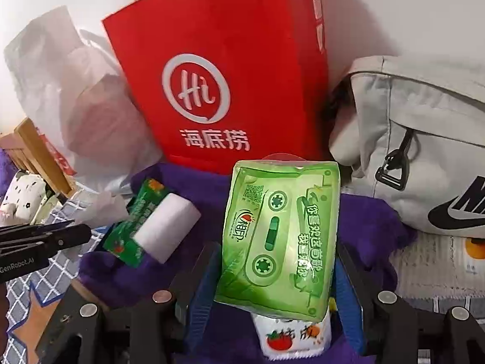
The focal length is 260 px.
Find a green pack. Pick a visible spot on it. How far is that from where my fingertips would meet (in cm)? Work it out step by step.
Where the fingertips would meet: at (277, 252), depth ≈ 12.9 cm
Green pack: at (282, 211), depth ≈ 11.1 cm
Forward = object depth − fingertip depth = 11.1 − 12.9 = -1.8 cm
Right of the fingertips ≈ 0.2 cm
Down from the fingertips ≈ -2.4 cm
Total distance = √(forward² + right² + down²) = √((-1.8)² + 0.2² + (-2.4)²) = 3.0 cm
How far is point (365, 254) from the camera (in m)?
0.228
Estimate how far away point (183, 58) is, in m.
0.225
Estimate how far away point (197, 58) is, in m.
0.221
